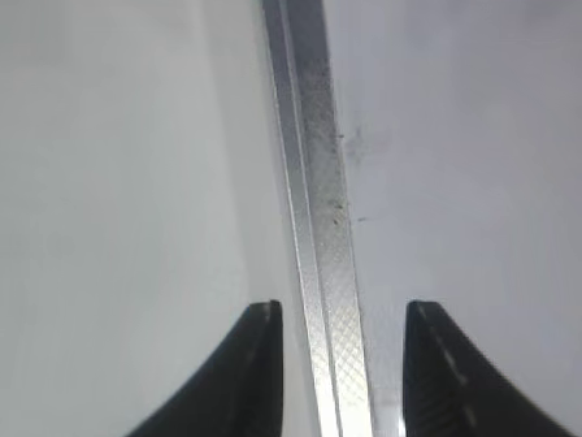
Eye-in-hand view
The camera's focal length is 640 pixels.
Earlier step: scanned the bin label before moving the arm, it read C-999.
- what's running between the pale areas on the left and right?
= a grey metallic-looking strip
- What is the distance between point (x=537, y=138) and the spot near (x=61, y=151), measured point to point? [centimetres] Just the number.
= 14.9
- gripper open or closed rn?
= open
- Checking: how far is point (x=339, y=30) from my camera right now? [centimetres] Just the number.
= 18.9
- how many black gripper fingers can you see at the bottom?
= There are two black fingers visible.
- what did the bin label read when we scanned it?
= The bin label read C-999.
